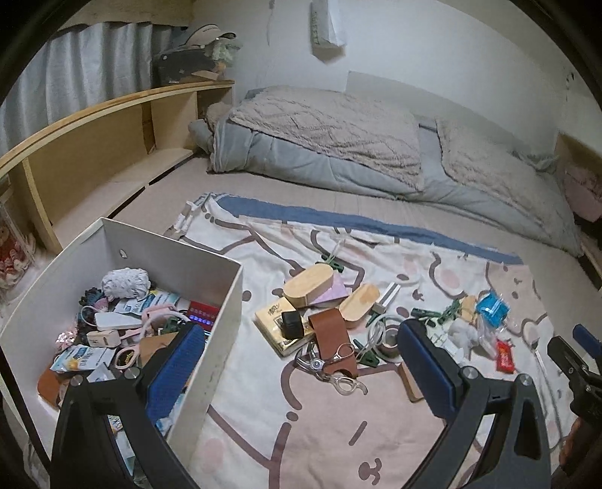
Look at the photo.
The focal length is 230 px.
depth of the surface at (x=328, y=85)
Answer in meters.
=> around 0.852 m
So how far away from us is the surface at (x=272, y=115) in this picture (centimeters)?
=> around 64.9 cm
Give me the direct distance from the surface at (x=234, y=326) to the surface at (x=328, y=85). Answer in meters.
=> around 1.082 m
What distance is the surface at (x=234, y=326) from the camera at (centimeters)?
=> around 28.0 cm
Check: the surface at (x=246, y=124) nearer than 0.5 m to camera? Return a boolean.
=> false
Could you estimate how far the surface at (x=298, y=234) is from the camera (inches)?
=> around 17.9 in
